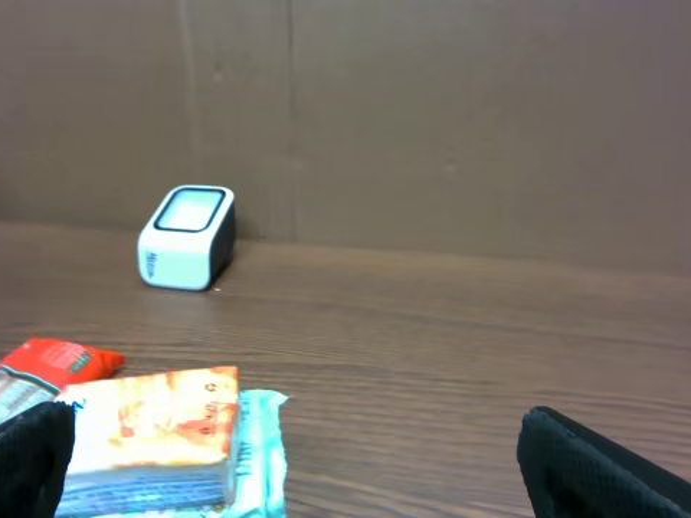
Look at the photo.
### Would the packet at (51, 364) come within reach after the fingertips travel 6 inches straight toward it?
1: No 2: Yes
1

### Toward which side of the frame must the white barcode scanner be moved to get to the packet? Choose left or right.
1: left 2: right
1

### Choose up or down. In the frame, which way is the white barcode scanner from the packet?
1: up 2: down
1

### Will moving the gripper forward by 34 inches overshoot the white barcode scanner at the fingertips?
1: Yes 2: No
1

